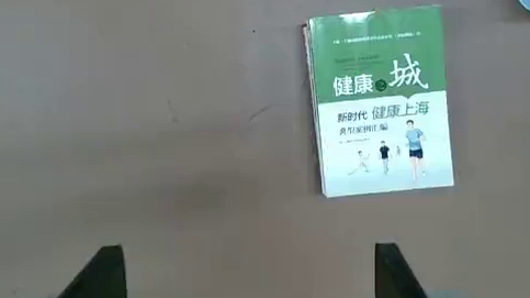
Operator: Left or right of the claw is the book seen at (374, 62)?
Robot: Hmm, right.
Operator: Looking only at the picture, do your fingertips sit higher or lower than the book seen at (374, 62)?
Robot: The fingertips are lower in the picture.
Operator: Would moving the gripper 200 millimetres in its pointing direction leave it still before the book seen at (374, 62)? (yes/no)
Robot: Yes
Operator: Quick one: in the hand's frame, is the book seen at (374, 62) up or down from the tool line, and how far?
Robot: Move 54 millimetres up.
